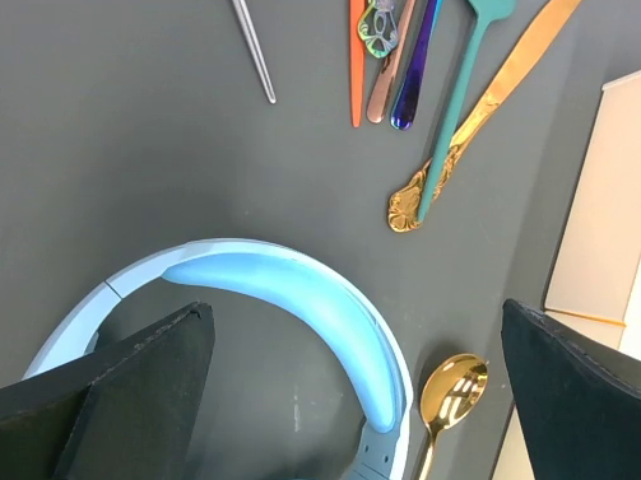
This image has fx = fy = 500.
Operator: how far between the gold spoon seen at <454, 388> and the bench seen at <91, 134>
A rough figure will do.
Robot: 0.24 m.
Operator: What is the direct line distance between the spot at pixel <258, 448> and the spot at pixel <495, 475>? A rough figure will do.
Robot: 0.16 m.
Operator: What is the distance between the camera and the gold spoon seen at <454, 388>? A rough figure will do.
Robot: 0.29 m.
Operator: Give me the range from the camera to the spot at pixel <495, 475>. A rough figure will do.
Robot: 0.32 m.
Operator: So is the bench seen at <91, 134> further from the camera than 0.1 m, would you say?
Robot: Yes.
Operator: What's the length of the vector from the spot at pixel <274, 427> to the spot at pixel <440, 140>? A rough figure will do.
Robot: 0.20 m.
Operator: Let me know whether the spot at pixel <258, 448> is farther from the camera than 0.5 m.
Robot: No.
